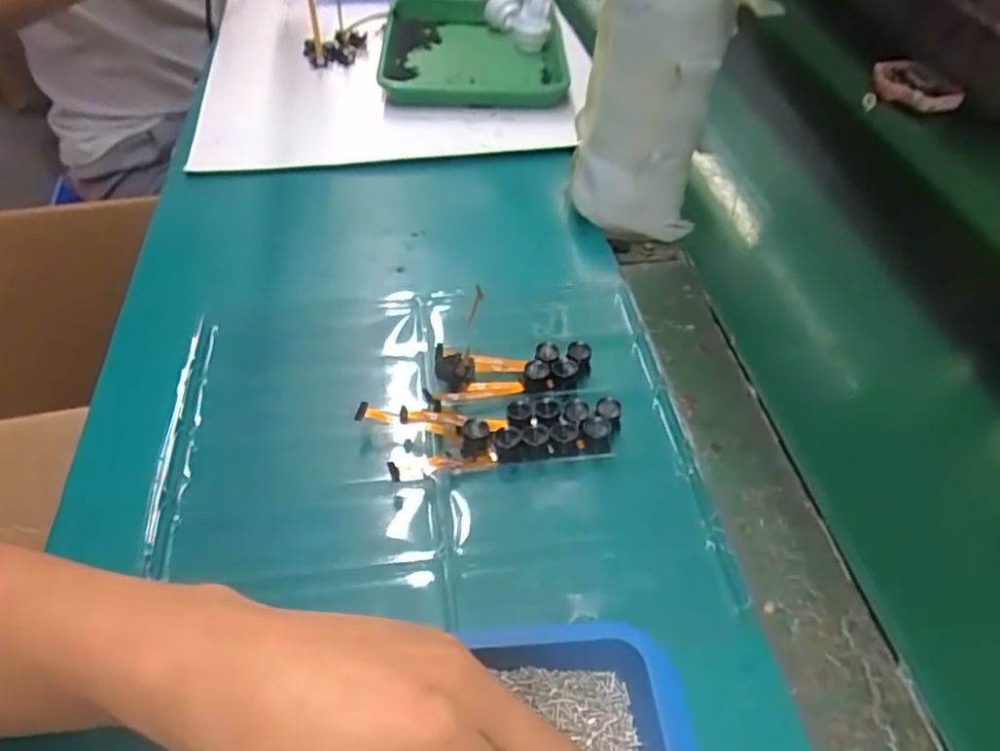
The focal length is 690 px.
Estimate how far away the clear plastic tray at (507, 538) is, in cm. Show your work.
Opposite edges: (141, 554), (746, 597)
Physical size ≈ 30.5 cm
Size in the image = √((746 − 141)² + (597 − 554)²) = 607 px
Depth = focal length × physical size / size in the image = 690 × 30.5 / 607 = 34.7 cm
